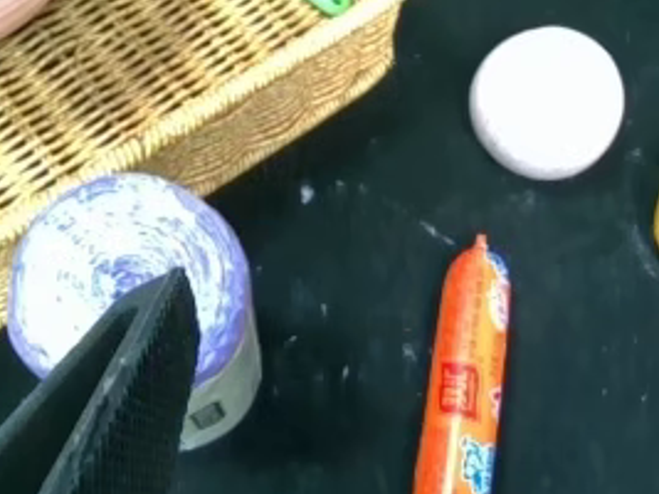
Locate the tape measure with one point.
can't see any tape measure
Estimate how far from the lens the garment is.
not visible
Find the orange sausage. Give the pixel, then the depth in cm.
<460, 463>, 29.2 cm
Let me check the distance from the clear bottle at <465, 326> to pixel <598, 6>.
not in frame
